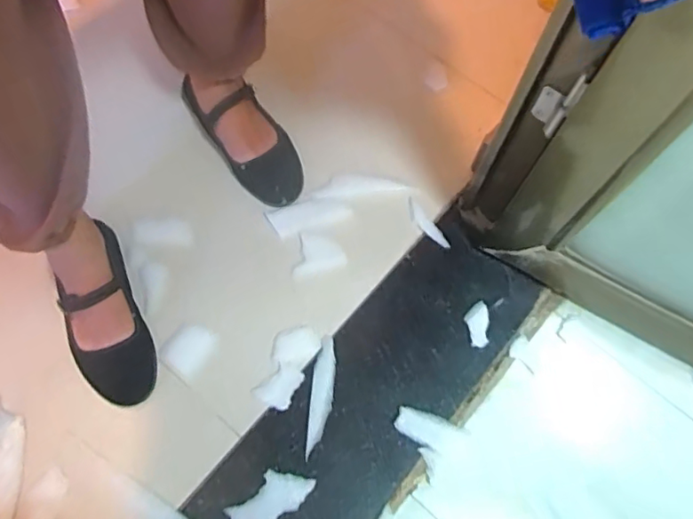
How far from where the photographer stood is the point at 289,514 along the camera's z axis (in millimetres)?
671

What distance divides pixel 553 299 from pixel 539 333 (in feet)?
0.169

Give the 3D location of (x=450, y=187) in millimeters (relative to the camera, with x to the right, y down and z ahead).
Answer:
(150, -104, 851)

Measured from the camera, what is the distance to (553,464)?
27.95 inches

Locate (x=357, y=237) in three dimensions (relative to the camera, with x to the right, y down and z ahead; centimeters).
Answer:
(1.5, -2.9, 79.0)

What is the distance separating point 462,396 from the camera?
72.4cm

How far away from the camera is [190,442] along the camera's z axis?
69.6 cm

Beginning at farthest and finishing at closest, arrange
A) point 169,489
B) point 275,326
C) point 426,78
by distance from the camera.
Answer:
point 426,78, point 275,326, point 169,489

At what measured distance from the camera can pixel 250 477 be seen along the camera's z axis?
2.251 feet

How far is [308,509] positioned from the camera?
670 millimetres

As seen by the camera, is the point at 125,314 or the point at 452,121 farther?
the point at 452,121

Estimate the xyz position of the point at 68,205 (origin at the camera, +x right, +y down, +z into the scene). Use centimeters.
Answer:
(-28.5, -5.5, 60.1)

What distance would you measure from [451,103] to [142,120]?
1.479ft

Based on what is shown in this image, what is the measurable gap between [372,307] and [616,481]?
0.358 m

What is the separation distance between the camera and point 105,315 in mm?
698

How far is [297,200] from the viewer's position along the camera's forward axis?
79.8 centimetres

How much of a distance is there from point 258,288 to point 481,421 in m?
0.327

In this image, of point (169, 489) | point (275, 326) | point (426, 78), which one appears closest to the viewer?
point (169, 489)

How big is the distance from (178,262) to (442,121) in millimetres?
434

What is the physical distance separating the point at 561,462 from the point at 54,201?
64.0 cm

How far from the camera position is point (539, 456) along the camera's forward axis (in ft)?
2.335

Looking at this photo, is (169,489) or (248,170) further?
(248,170)

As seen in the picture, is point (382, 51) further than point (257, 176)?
Yes
